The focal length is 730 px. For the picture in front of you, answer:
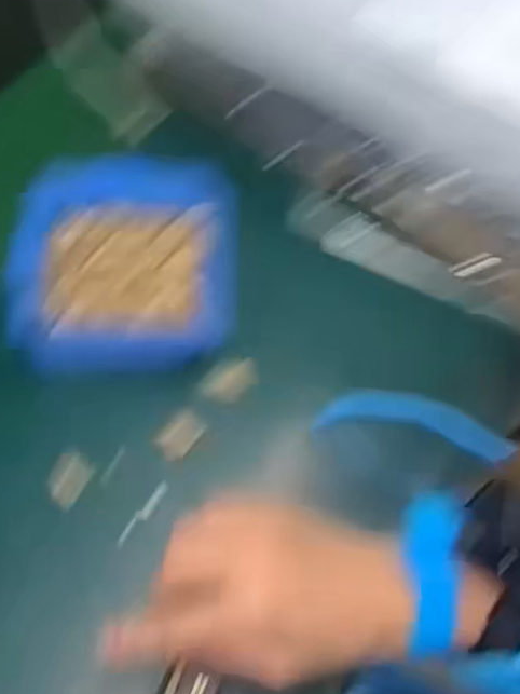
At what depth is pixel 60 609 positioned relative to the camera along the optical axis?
43.5 centimetres

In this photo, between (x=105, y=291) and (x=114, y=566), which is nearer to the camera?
(x=114, y=566)

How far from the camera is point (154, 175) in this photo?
51.7cm

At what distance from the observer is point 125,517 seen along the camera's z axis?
0.464 meters

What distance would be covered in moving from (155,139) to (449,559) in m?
0.414

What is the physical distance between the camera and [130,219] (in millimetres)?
515

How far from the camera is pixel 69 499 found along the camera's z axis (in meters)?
0.468

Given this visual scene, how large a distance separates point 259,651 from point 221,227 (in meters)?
0.288

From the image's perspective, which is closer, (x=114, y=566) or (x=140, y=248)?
(x=114, y=566)

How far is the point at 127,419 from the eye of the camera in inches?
19.42

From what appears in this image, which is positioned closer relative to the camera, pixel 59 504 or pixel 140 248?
pixel 59 504

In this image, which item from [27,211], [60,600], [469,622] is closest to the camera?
[469,622]

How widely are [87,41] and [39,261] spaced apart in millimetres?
265

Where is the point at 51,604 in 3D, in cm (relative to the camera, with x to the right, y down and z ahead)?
(-12.9, 15.8, 43.6)

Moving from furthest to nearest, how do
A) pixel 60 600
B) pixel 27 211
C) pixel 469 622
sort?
1. pixel 27 211
2. pixel 60 600
3. pixel 469 622

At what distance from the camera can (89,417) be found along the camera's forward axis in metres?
0.490

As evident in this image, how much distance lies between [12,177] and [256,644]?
1.366 feet

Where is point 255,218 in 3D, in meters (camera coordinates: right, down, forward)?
(-0.006, -0.102, 0.584)

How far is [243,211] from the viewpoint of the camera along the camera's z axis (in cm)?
58.4

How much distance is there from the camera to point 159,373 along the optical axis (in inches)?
19.93

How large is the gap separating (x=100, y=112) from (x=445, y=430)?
15.14 inches

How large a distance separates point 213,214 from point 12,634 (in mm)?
306

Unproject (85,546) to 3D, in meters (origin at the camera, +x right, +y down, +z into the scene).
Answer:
(-0.112, 0.127, 0.455)
